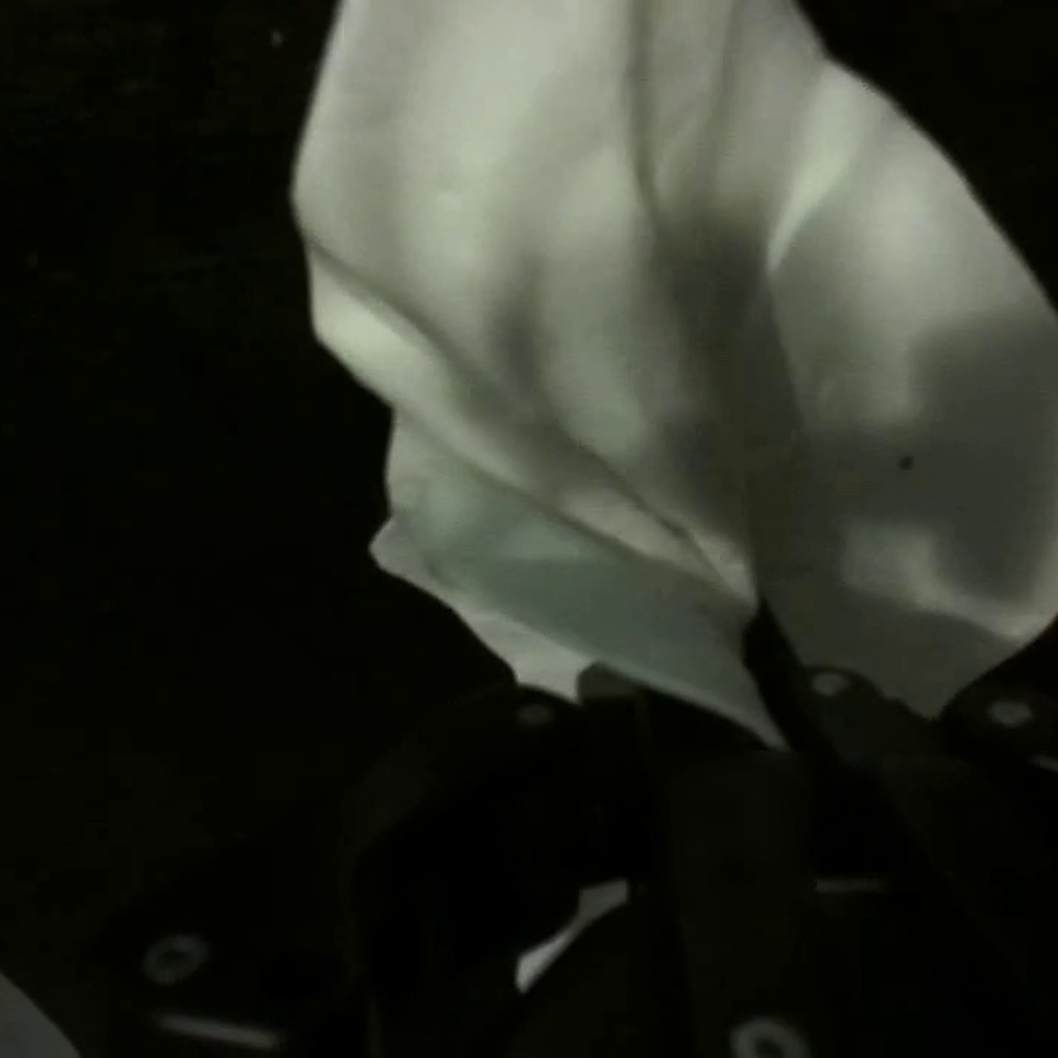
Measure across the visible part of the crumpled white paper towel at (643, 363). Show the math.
Actual size ~ 9.8 cm
Endpoints: (418, 587), (899, 111)
Size in pixels = sqrt((899 - 418)**2 + (587 - 111)**2) = 677 px
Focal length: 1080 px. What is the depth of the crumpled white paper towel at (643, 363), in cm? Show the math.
Distance = focal length * actual size / size in pixels = 1080 * 9.8 / 677 = 15.6 cm
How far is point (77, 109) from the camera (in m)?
0.151
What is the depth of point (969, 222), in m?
0.152
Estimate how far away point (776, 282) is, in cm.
15.5
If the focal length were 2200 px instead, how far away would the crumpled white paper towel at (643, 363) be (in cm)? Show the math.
Distance = focal length * actual size / size in pixels = 2200 * 9.8 / 677 = 31.8 cm
